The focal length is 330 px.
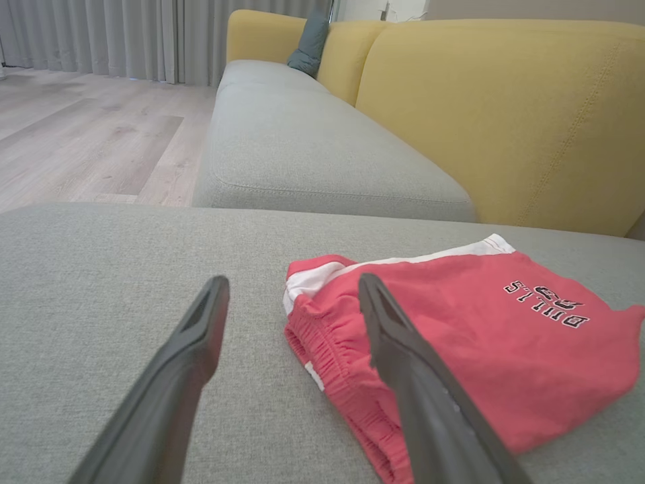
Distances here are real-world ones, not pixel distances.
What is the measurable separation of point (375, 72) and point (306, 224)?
120.7 centimetres

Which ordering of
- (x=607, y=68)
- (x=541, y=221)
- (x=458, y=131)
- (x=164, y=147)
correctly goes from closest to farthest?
(x=607, y=68) < (x=541, y=221) < (x=458, y=131) < (x=164, y=147)

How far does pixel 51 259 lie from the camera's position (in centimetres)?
26.1

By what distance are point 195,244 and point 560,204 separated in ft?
2.18

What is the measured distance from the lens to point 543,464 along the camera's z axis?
0.19 metres

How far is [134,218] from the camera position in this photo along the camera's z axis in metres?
0.34

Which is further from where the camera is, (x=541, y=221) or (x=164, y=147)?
(x=164, y=147)

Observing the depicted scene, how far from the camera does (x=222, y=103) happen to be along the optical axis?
1.08 m

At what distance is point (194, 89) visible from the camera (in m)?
2.99

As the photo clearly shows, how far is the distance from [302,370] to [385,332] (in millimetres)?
144

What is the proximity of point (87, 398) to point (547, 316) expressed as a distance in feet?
1.04

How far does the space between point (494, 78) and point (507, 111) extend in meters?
0.10

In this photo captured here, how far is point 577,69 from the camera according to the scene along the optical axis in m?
0.58

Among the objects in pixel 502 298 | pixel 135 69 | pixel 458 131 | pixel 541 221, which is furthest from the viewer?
pixel 135 69

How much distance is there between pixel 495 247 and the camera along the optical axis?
37.0 centimetres

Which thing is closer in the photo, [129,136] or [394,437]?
[394,437]

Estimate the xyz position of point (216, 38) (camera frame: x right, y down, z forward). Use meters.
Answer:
(-1.021, -1.969, 3.132)

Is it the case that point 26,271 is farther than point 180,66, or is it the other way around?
point 180,66

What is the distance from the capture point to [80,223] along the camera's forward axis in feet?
1.05

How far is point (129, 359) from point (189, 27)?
3.70 m

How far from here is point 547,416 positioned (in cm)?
18.9

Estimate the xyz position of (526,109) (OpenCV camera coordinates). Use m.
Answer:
(0.385, -0.250, 0.658)

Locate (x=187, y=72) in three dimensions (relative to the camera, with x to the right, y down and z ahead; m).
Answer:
(-1.348, -1.690, 3.201)
